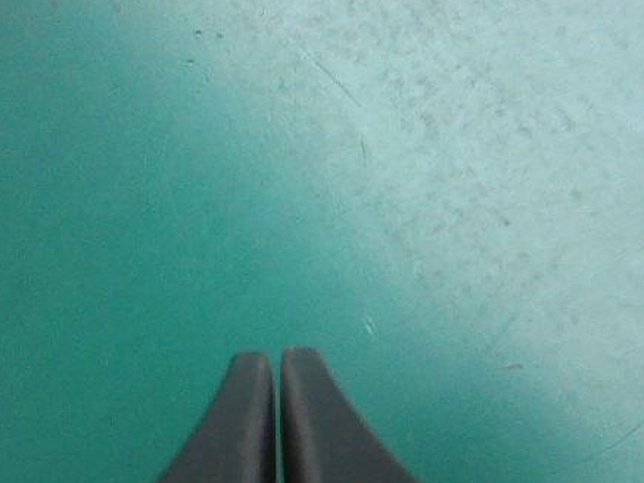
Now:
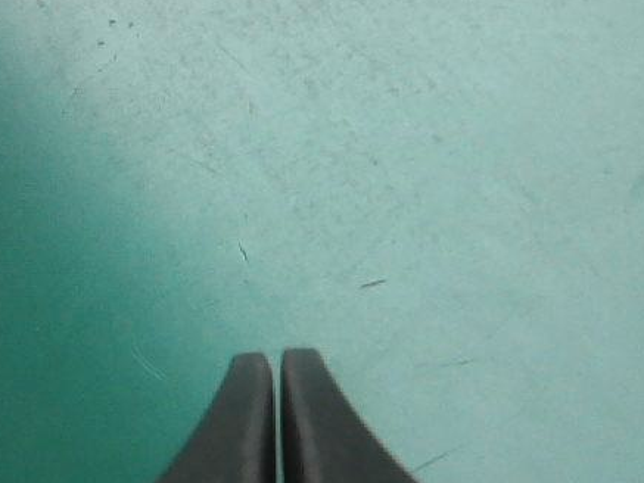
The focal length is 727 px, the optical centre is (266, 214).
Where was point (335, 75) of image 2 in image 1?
[455, 109]
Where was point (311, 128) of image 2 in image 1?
[432, 178]
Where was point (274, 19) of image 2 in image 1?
[381, 31]
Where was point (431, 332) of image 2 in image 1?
[571, 423]
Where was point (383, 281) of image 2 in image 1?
[520, 365]
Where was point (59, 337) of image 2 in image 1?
[197, 407]
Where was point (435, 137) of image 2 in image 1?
[574, 194]
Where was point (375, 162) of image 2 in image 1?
[505, 223]
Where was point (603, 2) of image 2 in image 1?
out of view
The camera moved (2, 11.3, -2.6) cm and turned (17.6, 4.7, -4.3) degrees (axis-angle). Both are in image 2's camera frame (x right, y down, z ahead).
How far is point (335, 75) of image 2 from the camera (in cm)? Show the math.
Same point in image 1: (455, 109)
Lens distortion: small
With the camera's turn undone = (455, 109) rotated by (-17.6, -4.7, 4.3) degrees = (392, 346)
Parallax in y = 346 - 75 = 271 px
Pixels from centre = 346 - 214 = 132 px
Depth = (focal length · move down - pixels from centre · move ahead) / parallax = (727 · 11.3 - 132 · (-2.6)) / 271 = (8215.1 - (-343.2)) / 271 = 8558.3 / 271 = 31.6 cm
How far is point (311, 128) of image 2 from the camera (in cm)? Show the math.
Same point in image 1: (432, 178)
Lens distortion: small
With the camera's turn undone = (432, 178) rotated by (-17.6, -4.7, 4.3) degrees = (368, 415)
Parallax in y = 415 - 128 = 287 px
Pixels from centre = 415 - 214 = 201 px
Depth = (focal length · move down - pixels from centre · move ahead) / parallax = (727 · 11.3 - 201 · (-2.6)) / 287 = (8215.1 - (-522.6)) / 287 = 8737.7 / 287 = 30.4 cm
